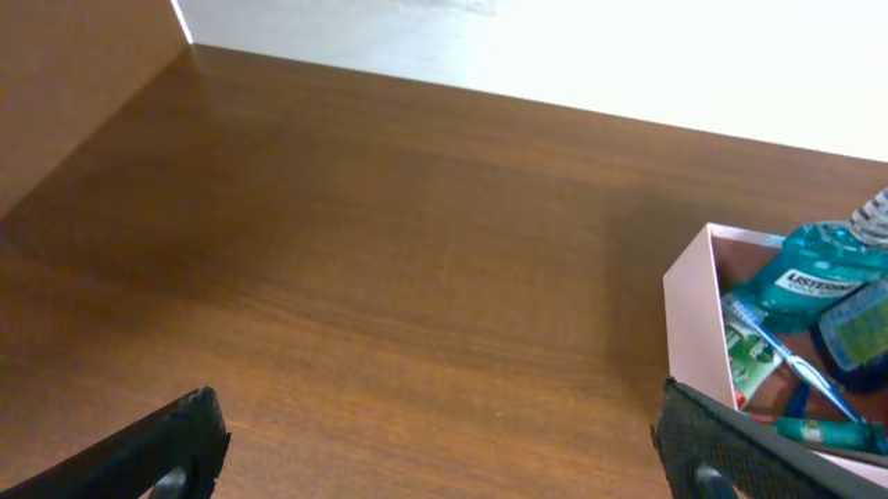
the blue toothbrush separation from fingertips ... 45 cm.
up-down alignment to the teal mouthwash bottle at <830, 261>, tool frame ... Down: 9 cm.
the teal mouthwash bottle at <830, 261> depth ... 35 cm.
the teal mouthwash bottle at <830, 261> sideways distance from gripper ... Right: 30 cm.
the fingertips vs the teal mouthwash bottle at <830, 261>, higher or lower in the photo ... Lower.
